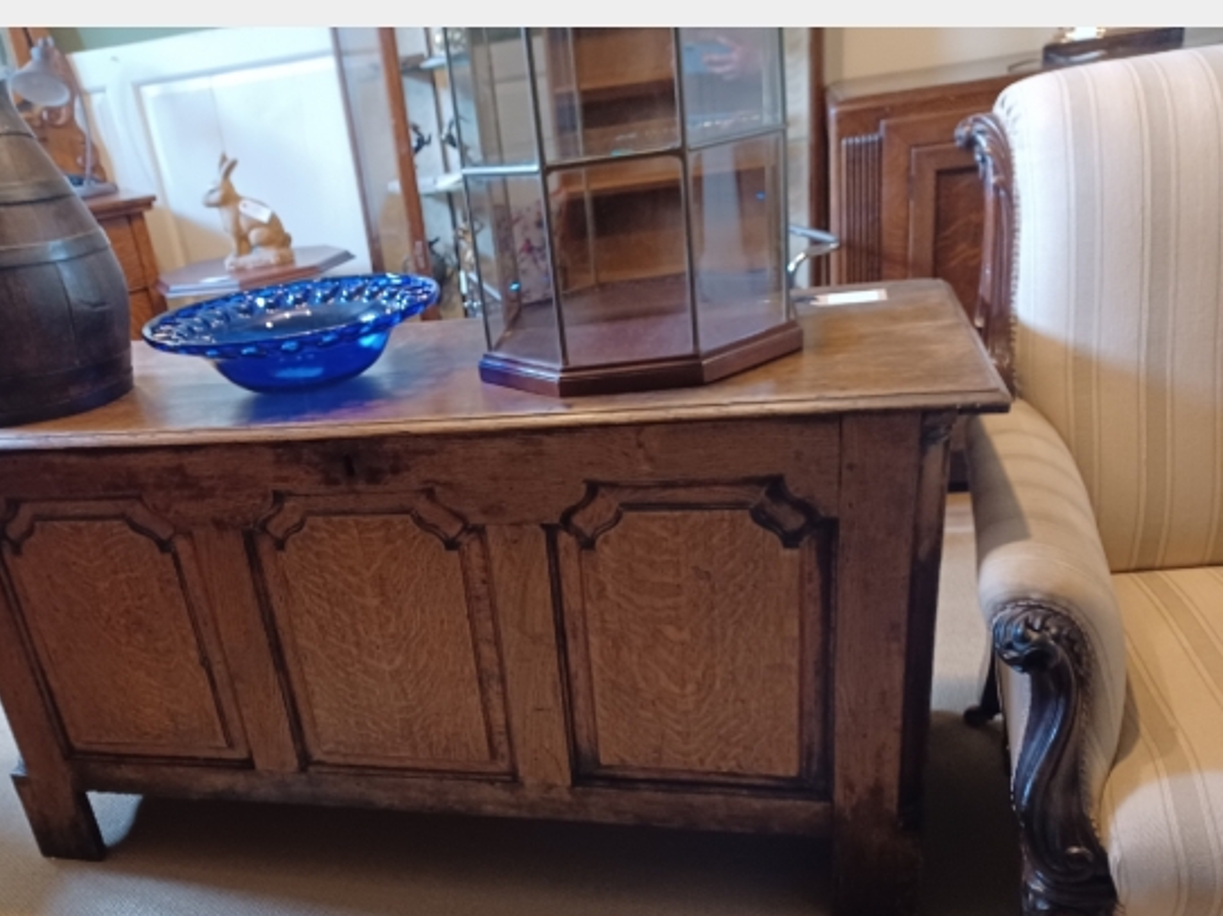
the ceramic figurine at x=249, y=226 span across (cm): 12
nearest pick (the wooden jug at x=1, y=265, the desk lamp at x=59, y=95): wooden jug
object length the ceramic figurine at x=249, y=226 (cm): 22
est. length of the blue glass bowl at x=294, y=330 (cm): 35
